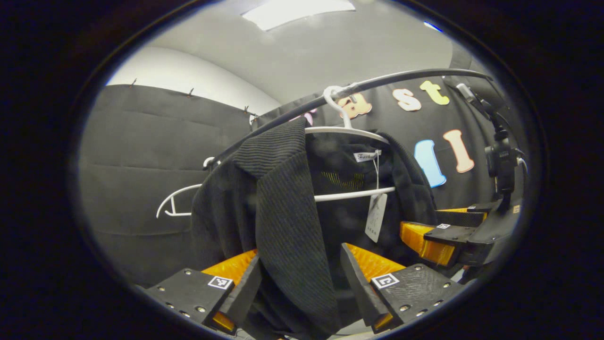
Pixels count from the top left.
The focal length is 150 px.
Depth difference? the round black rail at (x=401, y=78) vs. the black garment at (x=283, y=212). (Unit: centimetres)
5
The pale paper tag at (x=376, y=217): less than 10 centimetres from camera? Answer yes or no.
No.
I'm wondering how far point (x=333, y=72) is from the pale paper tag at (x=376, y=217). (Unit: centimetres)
277
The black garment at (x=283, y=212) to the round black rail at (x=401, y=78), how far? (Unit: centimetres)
29
